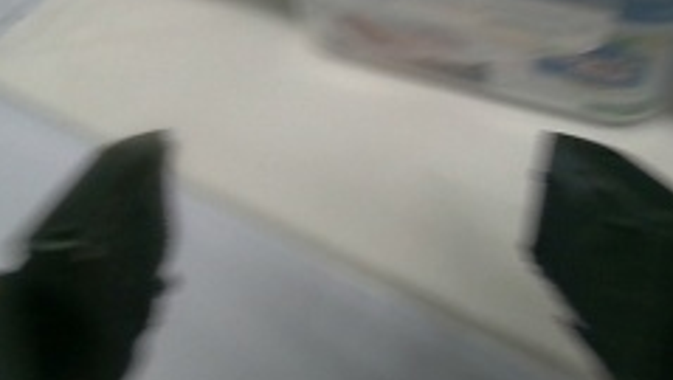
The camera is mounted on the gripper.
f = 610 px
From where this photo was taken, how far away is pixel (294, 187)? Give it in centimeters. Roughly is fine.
Approximately 18 centimetres
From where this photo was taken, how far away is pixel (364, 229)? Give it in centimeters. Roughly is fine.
Approximately 17 centimetres
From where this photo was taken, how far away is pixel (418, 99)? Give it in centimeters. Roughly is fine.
Approximately 19 centimetres
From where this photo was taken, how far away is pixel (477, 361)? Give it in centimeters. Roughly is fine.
Approximately 16 centimetres
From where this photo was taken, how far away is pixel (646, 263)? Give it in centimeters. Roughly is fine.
Approximately 7 centimetres
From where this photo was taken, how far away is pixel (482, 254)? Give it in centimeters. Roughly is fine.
Approximately 16 centimetres
